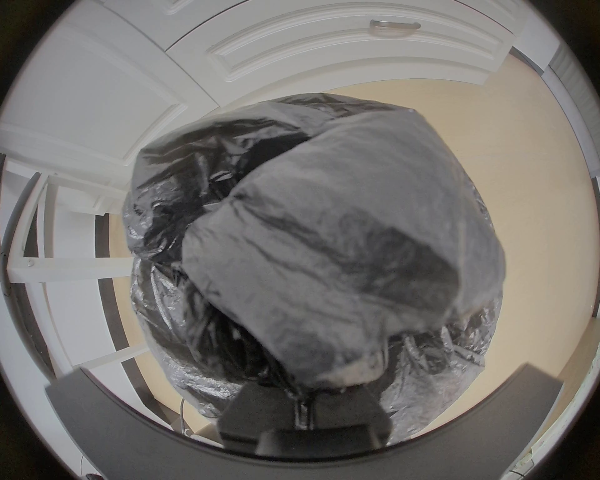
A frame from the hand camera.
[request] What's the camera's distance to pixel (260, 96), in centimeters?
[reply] 29.0
